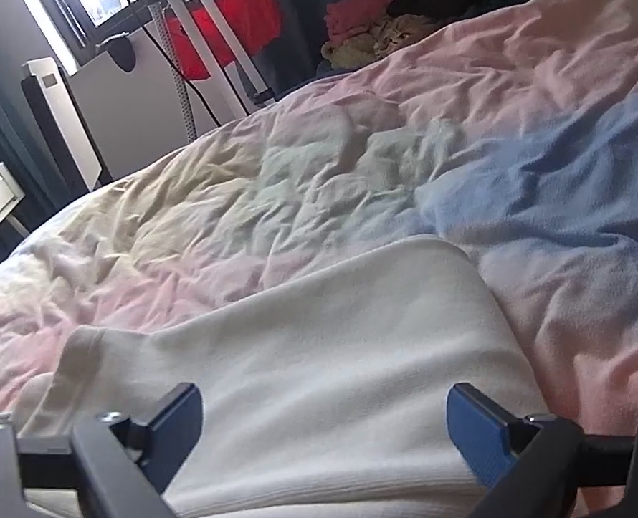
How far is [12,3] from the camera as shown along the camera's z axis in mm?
1829

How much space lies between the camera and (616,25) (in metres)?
0.455

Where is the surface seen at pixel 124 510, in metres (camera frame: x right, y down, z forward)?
(-0.027, 0.034, 0.064)

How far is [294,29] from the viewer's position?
159.7 cm

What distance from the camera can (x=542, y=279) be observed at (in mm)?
249

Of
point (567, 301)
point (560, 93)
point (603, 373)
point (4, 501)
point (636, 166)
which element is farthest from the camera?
point (560, 93)

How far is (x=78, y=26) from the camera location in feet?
6.259

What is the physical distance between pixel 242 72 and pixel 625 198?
124.0 centimetres

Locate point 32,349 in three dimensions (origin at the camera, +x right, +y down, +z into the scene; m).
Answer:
(-0.289, 0.089, 0.480)

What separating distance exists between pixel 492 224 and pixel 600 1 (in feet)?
1.253

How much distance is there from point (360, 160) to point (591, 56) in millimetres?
242

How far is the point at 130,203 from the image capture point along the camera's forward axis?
64.4 cm

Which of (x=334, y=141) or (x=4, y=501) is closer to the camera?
(x=4, y=501)

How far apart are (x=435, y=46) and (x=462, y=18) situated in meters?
0.772

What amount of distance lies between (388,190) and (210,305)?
167 millimetres

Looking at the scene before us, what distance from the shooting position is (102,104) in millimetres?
1957

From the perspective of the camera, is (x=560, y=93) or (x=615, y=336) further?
(x=560, y=93)

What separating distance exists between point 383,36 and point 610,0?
0.877 meters

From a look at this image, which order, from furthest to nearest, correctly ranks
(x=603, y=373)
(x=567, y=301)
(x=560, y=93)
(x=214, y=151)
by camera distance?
(x=214, y=151)
(x=560, y=93)
(x=567, y=301)
(x=603, y=373)

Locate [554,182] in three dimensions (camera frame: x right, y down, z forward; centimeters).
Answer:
(15.1, -5.0, 32.0)

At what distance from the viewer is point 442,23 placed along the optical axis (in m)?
1.254

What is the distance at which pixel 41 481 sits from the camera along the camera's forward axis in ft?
0.268
